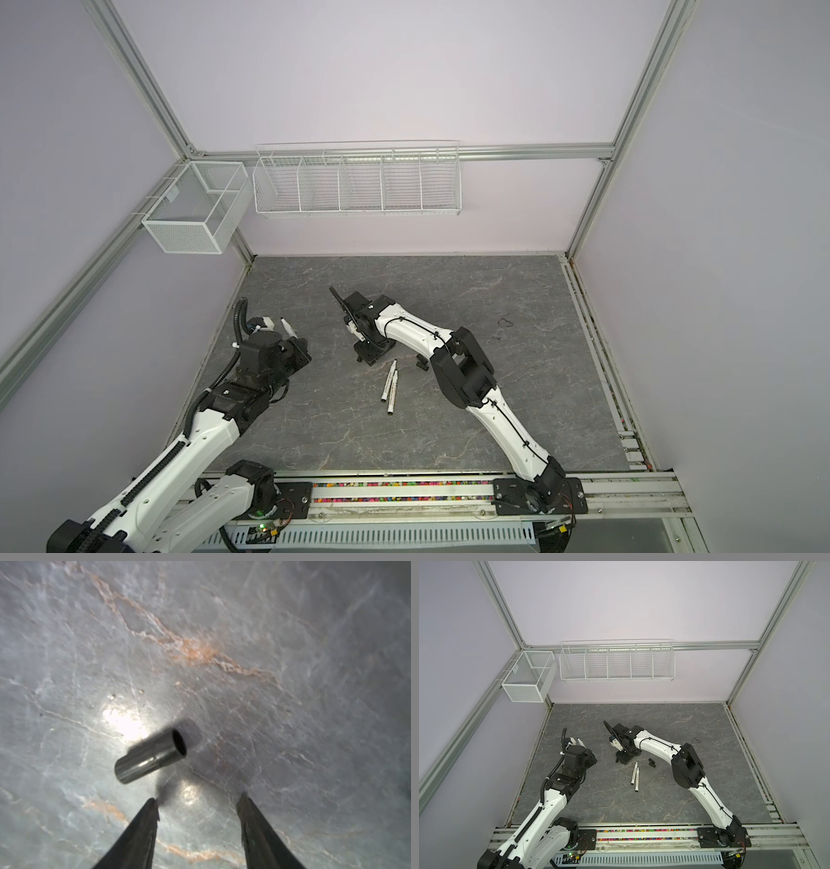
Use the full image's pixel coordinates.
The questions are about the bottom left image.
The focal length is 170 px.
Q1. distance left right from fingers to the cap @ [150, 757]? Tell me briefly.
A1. 2.2 centimetres left, approximately.

